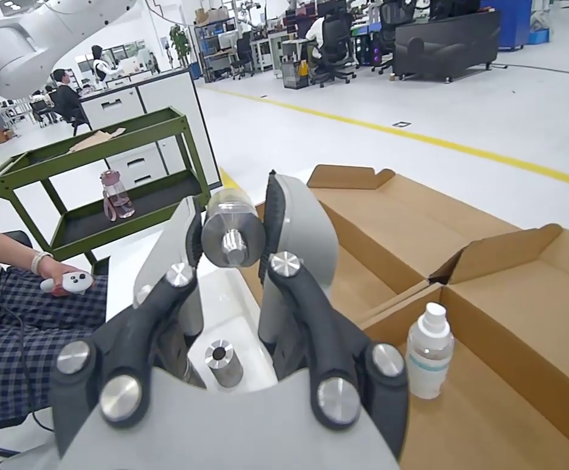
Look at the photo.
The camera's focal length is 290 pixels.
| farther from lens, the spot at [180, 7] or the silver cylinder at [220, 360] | the spot at [180, 7] |
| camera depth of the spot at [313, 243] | 0.1 m |
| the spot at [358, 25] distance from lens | 4.4 m |
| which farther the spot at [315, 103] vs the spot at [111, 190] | the spot at [315, 103] |
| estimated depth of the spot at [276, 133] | 3.0 m |
